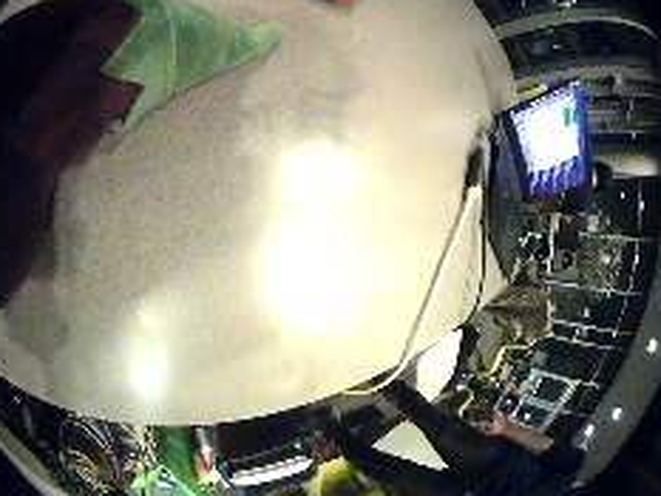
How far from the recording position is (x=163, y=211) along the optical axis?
81 mm

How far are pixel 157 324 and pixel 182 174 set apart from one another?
7.9 centimetres

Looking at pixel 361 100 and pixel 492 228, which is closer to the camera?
pixel 361 100

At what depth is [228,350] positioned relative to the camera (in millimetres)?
112

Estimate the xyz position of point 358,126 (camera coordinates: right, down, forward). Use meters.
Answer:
(0.022, -0.086, 0.136)

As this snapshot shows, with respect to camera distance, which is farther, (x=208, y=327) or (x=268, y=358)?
(x=268, y=358)

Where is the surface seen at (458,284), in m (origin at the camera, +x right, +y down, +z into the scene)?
(0.178, 0.056, 0.276)

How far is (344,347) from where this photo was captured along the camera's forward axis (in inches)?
6.49

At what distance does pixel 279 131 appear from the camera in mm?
105

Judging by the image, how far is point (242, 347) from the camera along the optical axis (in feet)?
0.38

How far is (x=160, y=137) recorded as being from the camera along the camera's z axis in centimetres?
7.2

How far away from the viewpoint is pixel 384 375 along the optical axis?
4.088ft

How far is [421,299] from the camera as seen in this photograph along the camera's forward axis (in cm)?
22.0

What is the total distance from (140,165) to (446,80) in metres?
0.33

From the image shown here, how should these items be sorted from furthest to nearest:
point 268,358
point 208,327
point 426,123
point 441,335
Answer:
point 441,335
point 426,123
point 268,358
point 208,327

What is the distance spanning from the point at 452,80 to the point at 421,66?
0.09 metres

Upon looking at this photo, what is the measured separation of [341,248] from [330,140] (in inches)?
2.82

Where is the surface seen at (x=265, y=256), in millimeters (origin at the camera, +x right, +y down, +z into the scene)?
(-36, 5, 115)

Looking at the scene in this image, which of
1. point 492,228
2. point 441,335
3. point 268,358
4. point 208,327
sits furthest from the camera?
point 492,228

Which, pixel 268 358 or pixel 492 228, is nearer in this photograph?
pixel 268 358

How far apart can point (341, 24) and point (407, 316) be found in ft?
0.89

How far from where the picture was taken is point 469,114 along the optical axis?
0.25 meters

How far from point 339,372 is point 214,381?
9.9cm
